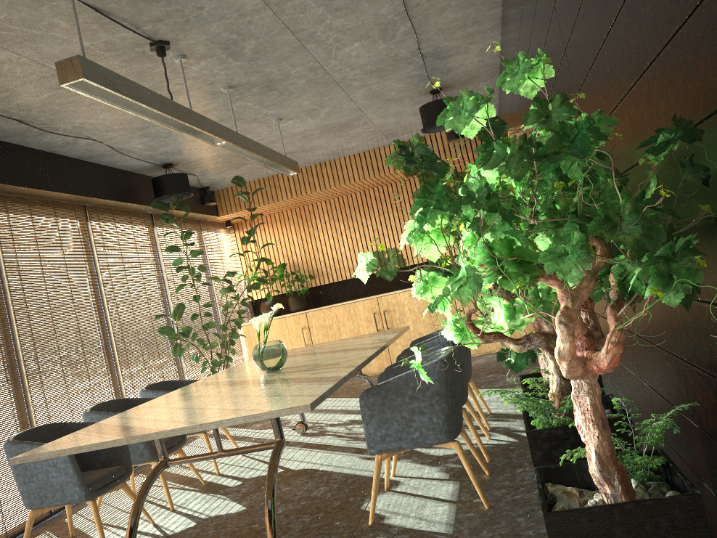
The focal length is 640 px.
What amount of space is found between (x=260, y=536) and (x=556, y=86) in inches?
130

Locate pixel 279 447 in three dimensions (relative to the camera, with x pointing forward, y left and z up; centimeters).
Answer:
(399, 49, -111)

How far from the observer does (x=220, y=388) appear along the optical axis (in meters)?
4.94

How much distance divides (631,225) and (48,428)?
4.96 metres

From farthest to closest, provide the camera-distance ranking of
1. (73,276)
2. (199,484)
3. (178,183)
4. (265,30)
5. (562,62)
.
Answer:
(178,183), (73,276), (199,484), (265,30), (562,62)

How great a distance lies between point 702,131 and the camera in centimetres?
141

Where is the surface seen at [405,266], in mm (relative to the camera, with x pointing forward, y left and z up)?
(1559, -113, 5)

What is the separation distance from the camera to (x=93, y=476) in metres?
4.73

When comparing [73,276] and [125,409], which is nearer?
[125,409]

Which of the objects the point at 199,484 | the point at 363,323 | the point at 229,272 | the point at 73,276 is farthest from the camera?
the point at 363,323

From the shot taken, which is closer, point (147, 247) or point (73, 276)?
point (73, 276)

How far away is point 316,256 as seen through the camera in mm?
11309

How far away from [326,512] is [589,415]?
3.28 m

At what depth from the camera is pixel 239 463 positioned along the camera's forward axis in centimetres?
640

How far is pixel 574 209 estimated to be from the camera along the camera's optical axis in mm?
1478

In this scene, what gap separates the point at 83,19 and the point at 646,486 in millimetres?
4100

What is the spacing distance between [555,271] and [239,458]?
232 inches

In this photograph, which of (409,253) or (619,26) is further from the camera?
(409,253)

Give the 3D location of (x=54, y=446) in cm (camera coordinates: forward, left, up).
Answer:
(378, 179, -104)

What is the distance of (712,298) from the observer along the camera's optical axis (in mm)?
1672

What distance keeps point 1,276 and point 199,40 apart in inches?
117

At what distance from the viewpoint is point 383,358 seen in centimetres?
1047

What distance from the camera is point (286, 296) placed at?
11643 mm
